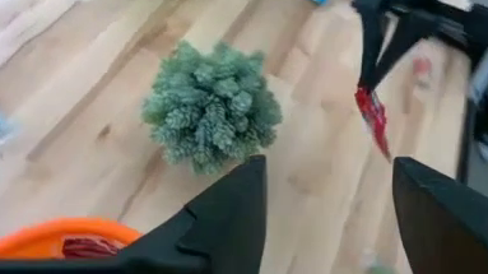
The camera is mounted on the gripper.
gripper tip distance to the red packet located at x=371, y=106 (centimeters) ... 28.4
distance from fingertips to the orange bucket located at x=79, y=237 (centimeters) ... 26.8
